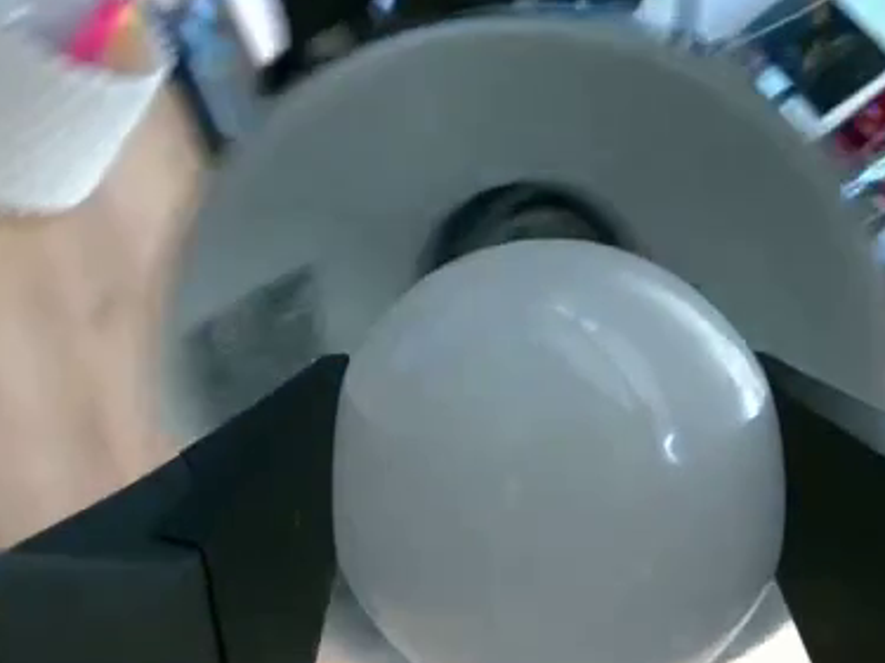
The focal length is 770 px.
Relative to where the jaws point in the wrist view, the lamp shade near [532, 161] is 18 mm up.
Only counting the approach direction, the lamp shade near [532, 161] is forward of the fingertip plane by 62 mm.
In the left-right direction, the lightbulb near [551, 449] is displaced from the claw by 3 mm to the left.
